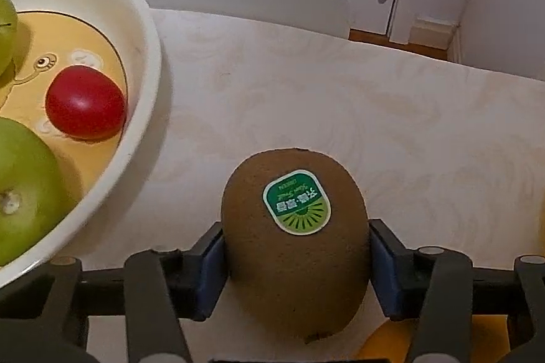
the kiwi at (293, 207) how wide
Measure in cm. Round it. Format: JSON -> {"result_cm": 4}
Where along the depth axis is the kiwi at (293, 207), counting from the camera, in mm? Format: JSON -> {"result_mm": 131}
